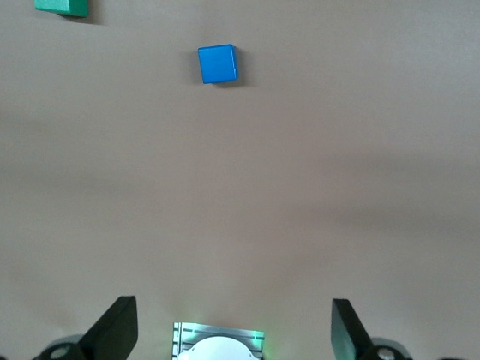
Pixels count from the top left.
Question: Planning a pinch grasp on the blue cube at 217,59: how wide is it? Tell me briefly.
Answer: Close to 2.0 in.

